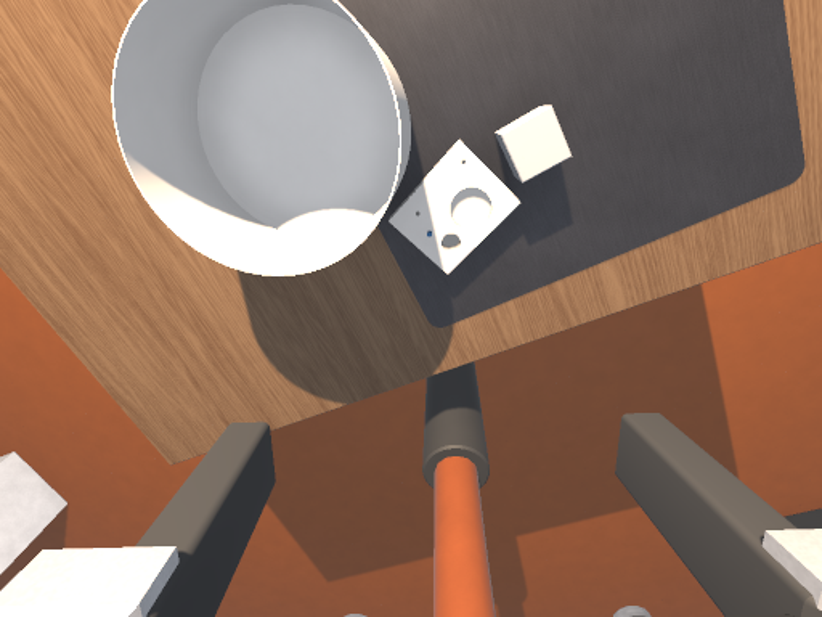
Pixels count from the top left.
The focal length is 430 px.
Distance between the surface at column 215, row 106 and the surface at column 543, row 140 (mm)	309
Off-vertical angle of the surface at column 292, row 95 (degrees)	90
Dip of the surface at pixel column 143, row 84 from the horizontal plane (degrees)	90
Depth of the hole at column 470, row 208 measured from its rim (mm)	7
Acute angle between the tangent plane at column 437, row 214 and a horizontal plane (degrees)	0
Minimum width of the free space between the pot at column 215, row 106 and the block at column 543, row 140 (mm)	80
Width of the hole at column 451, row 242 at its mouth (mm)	20
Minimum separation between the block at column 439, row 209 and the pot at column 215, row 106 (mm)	11
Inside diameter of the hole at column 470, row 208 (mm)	41
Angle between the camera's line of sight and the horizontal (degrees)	65
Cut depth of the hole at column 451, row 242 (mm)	18
